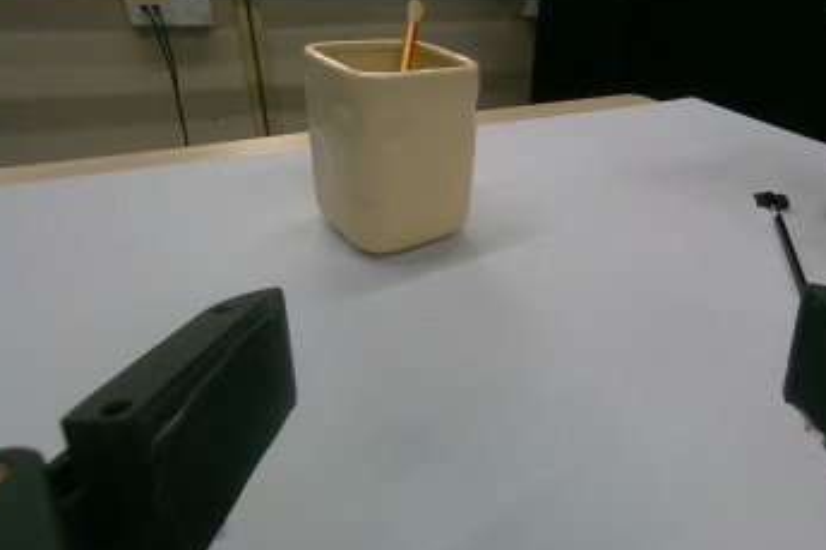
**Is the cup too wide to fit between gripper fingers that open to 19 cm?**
No.

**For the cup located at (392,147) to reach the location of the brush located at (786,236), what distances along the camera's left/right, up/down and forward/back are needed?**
Right by 27.2 cm, down by 4.1 cm, forward by 10.2 cm.

